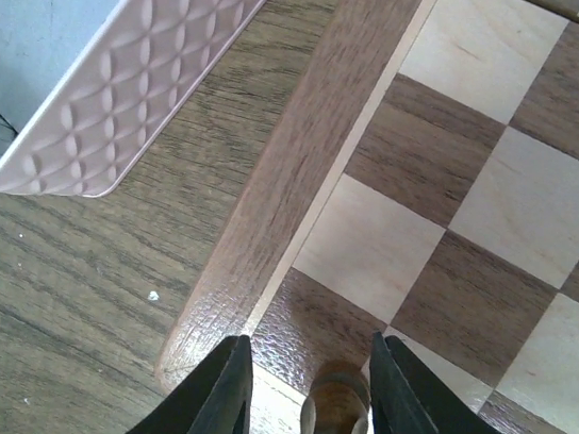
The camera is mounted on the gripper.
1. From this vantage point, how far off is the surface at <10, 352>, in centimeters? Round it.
roughly 17 cm
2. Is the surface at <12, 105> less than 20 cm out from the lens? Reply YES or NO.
YES
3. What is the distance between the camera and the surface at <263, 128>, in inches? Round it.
roughly 6 in
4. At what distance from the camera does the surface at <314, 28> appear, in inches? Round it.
roughly 5 in
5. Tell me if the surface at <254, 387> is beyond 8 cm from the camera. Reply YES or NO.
YES
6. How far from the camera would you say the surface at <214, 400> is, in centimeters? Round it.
roughly 6 cm
